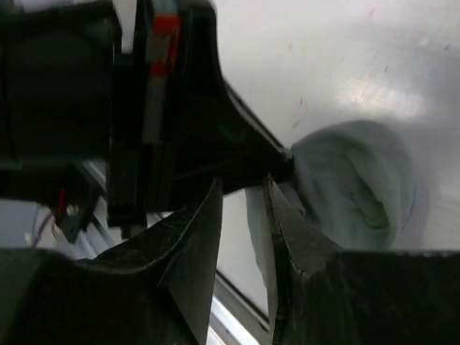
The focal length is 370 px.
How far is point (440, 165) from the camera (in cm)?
16.9
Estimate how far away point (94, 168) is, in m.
0.414
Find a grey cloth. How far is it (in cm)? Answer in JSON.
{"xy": [352, 187], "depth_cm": 18.7}
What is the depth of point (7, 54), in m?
0.118
